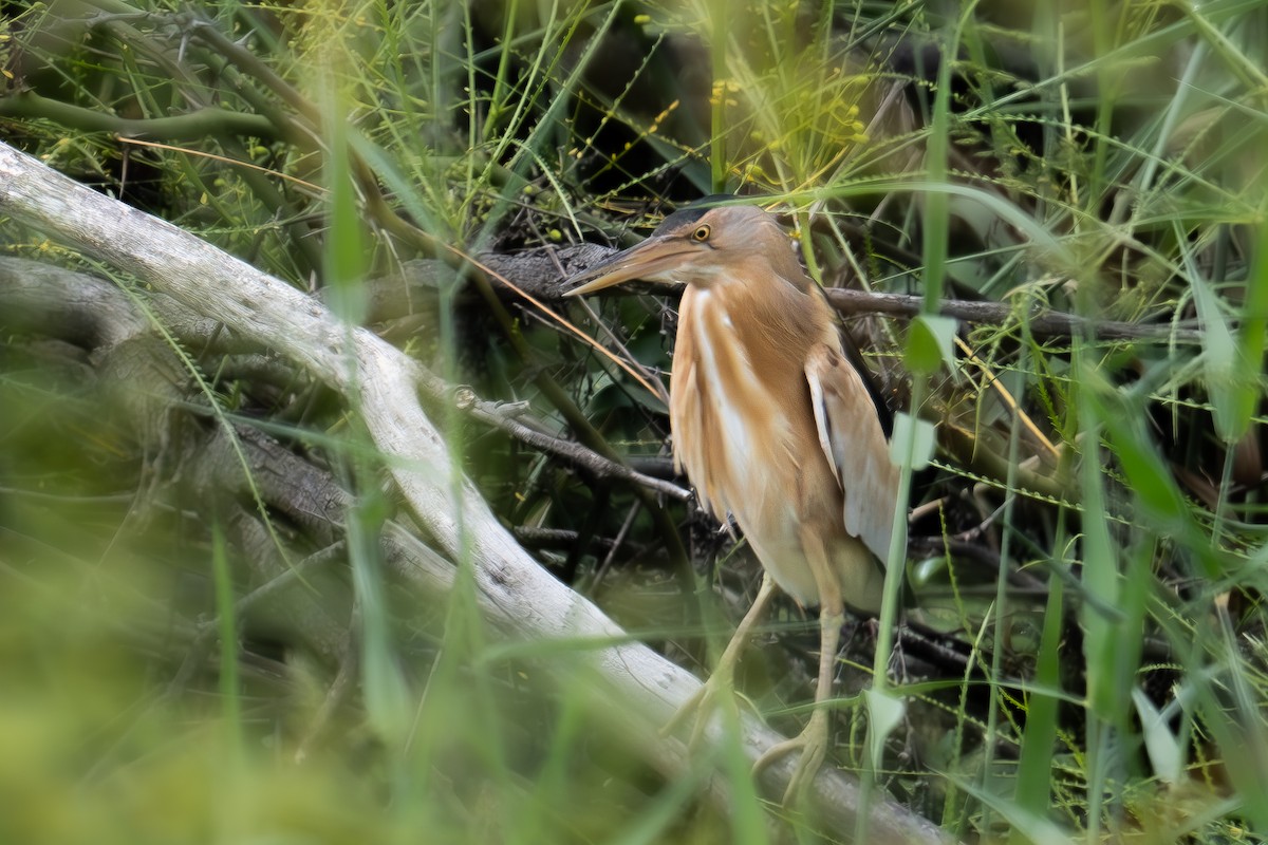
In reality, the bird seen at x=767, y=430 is 8.3cm wide.
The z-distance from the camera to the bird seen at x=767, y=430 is 77.5cm.
